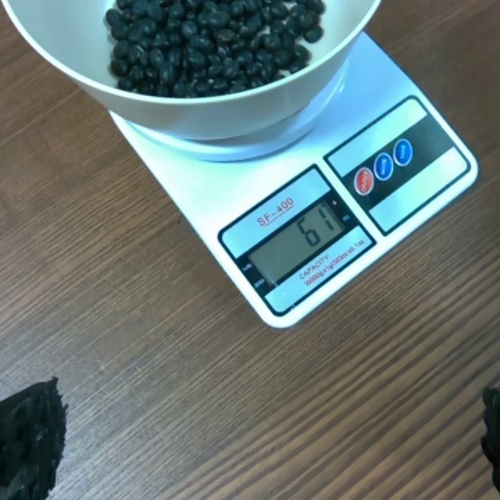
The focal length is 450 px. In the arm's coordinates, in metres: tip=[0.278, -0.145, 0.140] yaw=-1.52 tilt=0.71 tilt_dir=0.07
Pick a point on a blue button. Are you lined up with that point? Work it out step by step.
Blue button: at (385, 164)
Going straight down, the gripper lands at: (286, 386)
Offset right in the picture: about 0.053 m
Offset up in the picture: about 0.120 m
Picture right, in the arm's axes = (cos(yaw), sin(yaw)) = (cos(-1.52), sin(-1.52)) = (0.051, -0.999)
Picture up, in the arm's axes = (-sin(yaw), cos(yaw)) = (0.999, 0.051)
Move = offset right * picture right + offset up * picture up = 0.053 * (0.051, -0.999) + 0.120 * (0.999, 0.051) = (0.123, -0.047) m
Goal = tip + move = (0.278, -0.145) + (0.123, -0.047) = (0.401, -0.192) m
Length of the move = sqrt(0.123^2 + (-0.047)^2) = 0.132 m
Lined up (within 0.02 m)? 0.132 >= 0.02, so no
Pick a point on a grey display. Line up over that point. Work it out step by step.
Grey display: at (306, 239)
Going straight down, the gripper lands at: (286, 386)
Offset right in the picture: about 0.009 m
Offset up in the picture: about 0.077 m
Picture right, in the arm's axes = (cos(yaw), sin(yaw)) = (cos(-1.52), sin(-1.52)) = (0.051, -0.999)
Picture up, in the arm's axes = (-sin(yaw), cos(yaw)) = (0.999, 0.051)
Move = offset right * picture right + offset up * picture up = 0.009 * (0.051, -0.999) + 0.077 * (0.999, 0.051) = (0.077, -0.005) m
Goal = tip + move = (0.278, -0.145) + (0.077, -0.005) = (0.355, -0.150) m
Length of the move = sqrt(0.077^2 + (-0.005)^2) = 0.077 m
Already lined up (within 0.02 m)? 0.077 >= 0.02, so no
